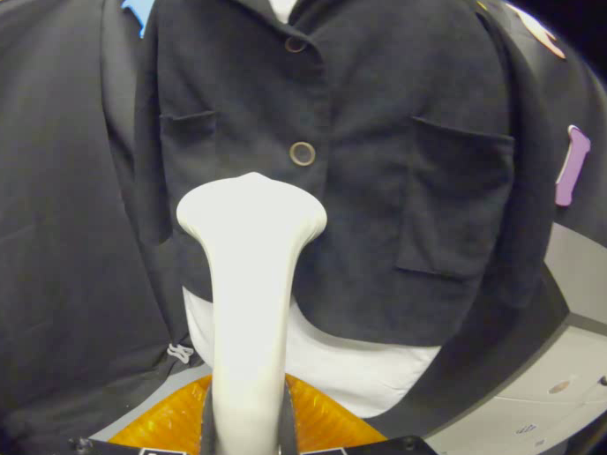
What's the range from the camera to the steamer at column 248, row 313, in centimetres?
About 11.9cm.
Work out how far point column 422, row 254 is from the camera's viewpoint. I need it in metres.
The camera is 0.230m from point column 422, row 254.
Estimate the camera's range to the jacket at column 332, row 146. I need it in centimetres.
Estimated at 23.1cm.
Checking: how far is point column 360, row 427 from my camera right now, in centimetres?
Point column 360, row 427 sits about 7.9cm away.
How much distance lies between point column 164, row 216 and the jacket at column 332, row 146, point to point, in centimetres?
Close to 24.1cm.
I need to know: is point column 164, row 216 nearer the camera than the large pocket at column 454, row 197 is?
Nope
